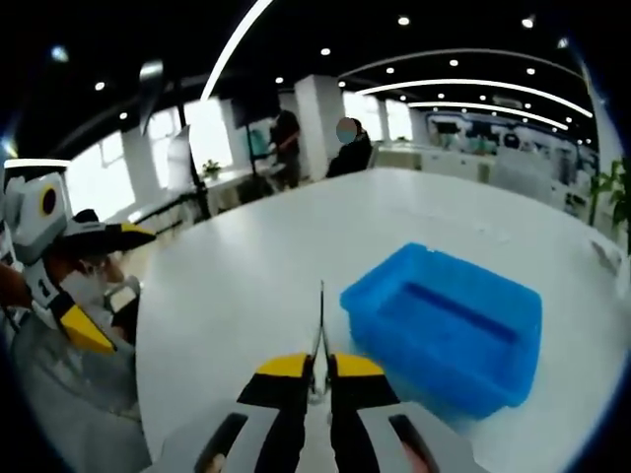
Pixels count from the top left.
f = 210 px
1. Which is nearest the camera out of pixel 303,108 and the container located at 444,326?
(1) the container located at 444,326
(2) pixel 303,108
1
2. Taking depth into account, what's the distance between the container located at 444,326 and pixel 471,128?
(1) 135 cm
(2) 281 cm
(3) 583 cm
3
3. I'm trying to figure out if pixel 449,177 or pixel 299,82 is closer to the camera. Which?
(1) pixel 299,82
(2) pixel 449,177
2
4. How far is pixel 425,396 from where the picture was taken?
(1) 8 cm
(2) 12 cm
2
5. Please estimate how far pixel 449,177 lies from pixel 299,82.
(1) 413 cm
(2) 224 cm
(3) 1400 cm
(4) 760 cm
1
6. Let me know the depth of pixel 370,115.
(1) 468 cm
(2) 291 cm
1
7. Please tell me whether pixel 471,128 or pixel 422,192 is farther from the camera.
(1) pixel 471,128
(2) pixel 422,192
1
8. Roughly how far is pixel 422,192 from pixel 370,115 in the actual scene?
(1) 1856 cm
(2) 550 cm
(3) 3408 cm
(4) 1010 cm
2
